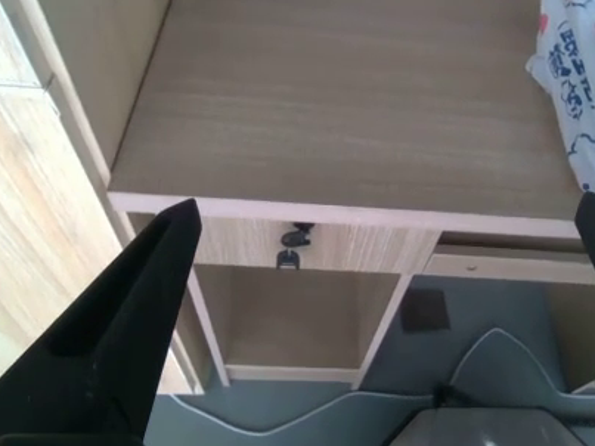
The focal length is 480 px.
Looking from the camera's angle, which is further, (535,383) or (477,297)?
(477,297)

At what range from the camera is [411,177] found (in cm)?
45.6

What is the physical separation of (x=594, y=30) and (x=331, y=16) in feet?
0.999

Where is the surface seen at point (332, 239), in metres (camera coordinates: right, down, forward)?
(0.038, 0.018, 0.501)

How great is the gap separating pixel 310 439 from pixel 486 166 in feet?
2.402

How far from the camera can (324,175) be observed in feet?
1.482

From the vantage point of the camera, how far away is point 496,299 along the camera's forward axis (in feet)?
3.830

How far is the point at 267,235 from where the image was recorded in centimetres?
48.9

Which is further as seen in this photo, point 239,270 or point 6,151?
point 239,270

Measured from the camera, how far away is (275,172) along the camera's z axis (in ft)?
1.479

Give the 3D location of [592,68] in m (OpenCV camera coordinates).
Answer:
(0.263, -0.137, 0.407)

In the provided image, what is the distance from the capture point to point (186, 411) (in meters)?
1.007

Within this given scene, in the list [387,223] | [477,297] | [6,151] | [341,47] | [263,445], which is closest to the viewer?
[6,151]

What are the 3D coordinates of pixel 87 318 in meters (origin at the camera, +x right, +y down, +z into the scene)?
(-0.038, 0.017, 0.092)

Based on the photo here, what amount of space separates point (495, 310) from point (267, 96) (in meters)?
0.894

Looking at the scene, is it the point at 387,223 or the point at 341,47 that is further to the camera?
the point at 341,47

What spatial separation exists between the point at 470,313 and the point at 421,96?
0.771 m

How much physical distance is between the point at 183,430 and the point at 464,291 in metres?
0.716

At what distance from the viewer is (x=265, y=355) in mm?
956

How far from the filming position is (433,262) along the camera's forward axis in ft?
1.772

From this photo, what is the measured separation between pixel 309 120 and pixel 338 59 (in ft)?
0.355

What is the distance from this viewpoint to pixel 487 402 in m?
1.028

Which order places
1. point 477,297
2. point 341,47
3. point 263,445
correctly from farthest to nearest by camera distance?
point 477,297, point 263,445, point 341,47
